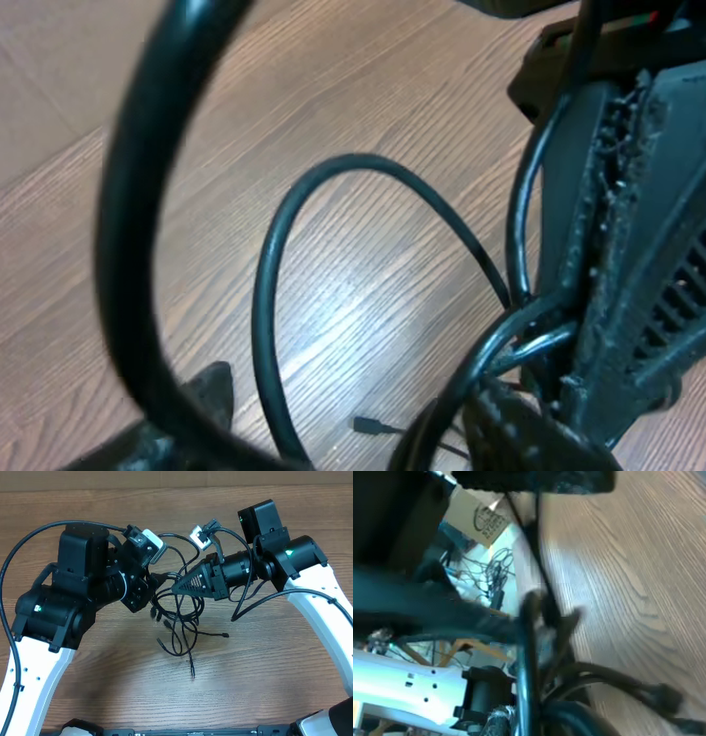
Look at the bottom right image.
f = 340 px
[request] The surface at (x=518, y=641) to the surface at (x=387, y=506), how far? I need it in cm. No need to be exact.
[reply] 7 cm
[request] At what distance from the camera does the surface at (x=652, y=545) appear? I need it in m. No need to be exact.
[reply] 0.53 m
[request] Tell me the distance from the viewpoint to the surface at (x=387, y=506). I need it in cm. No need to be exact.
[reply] 12 cm
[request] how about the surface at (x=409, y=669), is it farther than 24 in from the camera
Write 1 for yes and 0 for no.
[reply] 0
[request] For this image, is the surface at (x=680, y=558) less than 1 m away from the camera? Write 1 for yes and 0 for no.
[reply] 1
